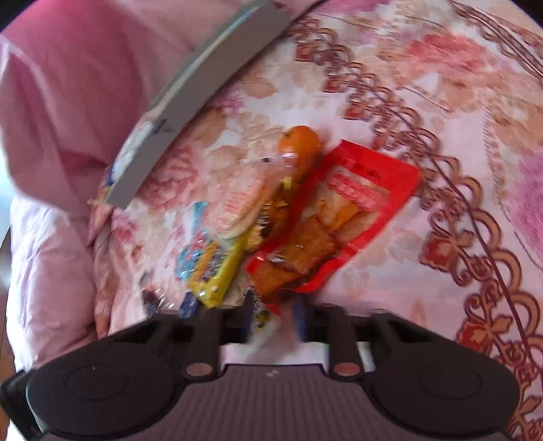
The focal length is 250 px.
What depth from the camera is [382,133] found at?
155 mm

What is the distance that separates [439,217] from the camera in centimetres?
10.8

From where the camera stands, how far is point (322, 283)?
13.6cm

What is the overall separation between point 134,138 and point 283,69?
7.13 inches

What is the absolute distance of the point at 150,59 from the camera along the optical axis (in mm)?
382

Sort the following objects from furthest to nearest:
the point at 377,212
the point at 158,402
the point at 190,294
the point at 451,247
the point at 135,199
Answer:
the point at 135,199
the point at 190,294
the point at 377,212
the point at 451,247
the point at 158,402

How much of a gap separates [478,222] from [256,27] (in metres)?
0.235

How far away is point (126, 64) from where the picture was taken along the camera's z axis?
0.398m

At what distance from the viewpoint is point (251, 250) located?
0.187 metres

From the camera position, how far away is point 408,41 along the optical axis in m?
0.154

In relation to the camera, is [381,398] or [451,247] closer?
[381,398]

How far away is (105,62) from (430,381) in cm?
68.5

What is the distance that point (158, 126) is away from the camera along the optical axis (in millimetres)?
234

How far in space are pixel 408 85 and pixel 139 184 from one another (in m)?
0.323

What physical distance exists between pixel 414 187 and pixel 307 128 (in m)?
0.101

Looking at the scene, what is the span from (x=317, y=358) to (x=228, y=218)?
11.5 cm

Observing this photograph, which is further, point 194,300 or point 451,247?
point 194,300

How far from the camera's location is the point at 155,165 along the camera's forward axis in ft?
0.998

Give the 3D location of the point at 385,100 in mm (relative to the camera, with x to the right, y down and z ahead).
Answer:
(87, -106, 162)

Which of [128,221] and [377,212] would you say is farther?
[128,221]

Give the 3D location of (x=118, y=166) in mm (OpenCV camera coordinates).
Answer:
(-198, -89, 268)

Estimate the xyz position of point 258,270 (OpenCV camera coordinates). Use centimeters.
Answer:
(-1.1, 2.3, 17.0)

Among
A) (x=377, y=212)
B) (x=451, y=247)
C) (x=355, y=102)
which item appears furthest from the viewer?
(x=355, y=102)
